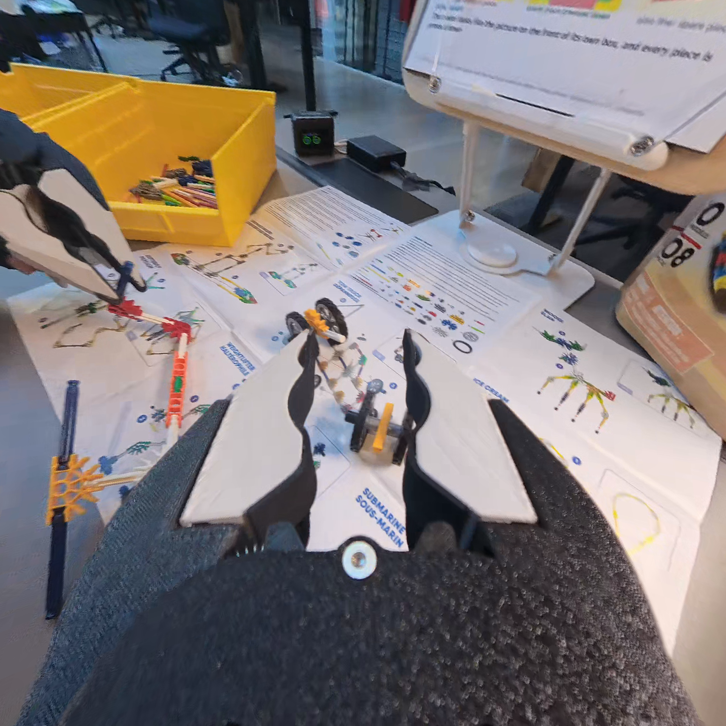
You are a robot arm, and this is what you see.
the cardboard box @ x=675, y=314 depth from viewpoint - 28.2 centimeters
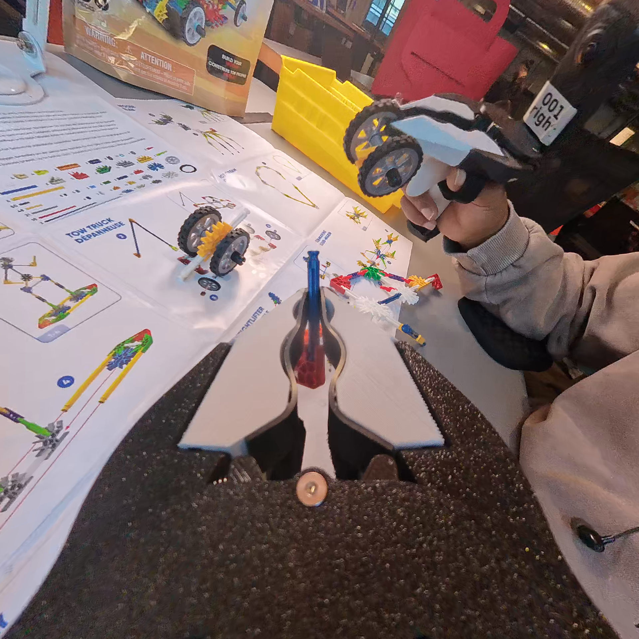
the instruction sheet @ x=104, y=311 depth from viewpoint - 17.7 centimeters
